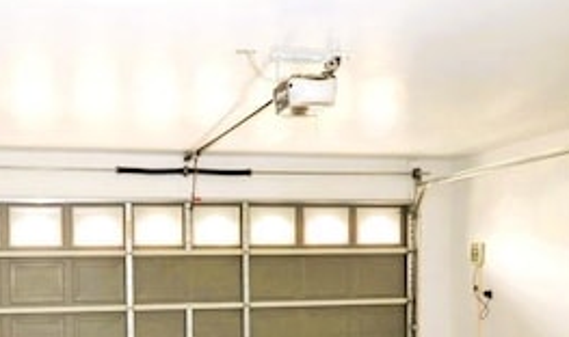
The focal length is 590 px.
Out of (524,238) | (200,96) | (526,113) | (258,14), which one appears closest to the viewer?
(258,14)

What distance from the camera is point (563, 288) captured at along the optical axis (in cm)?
525

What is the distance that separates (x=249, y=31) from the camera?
2.72 m

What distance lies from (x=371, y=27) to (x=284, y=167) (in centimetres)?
324

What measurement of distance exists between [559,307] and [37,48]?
4.58 m

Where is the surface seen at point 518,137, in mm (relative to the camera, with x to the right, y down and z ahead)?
(1937, -222, 5677)

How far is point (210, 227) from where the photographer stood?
566 centimetres

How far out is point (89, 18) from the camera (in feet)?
7.96

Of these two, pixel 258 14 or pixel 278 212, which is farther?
pixel 278 212

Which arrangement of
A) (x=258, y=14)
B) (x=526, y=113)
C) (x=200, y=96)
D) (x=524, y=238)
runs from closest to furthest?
(x=258, y=14) → (x=200, y=96) → (x=526, y=113) → (x=524, y=238)

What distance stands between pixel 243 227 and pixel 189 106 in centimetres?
208

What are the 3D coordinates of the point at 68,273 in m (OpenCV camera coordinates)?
(-1.99, 0.95, 5.04)

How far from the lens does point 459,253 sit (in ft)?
21.2

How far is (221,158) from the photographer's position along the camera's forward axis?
5.74m

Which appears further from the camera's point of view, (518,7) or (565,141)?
(565,141)

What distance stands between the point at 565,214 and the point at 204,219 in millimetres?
3023

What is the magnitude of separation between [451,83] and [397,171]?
2.64m

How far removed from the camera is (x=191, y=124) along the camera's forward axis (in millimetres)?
4403

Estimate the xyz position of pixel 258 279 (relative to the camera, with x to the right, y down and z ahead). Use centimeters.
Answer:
(-28, 110, 572)

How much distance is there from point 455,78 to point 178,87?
1599 millimetres

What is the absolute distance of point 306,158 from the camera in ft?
20.0

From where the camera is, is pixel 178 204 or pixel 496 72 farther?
pixel 178 204

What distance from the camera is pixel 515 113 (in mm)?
4764
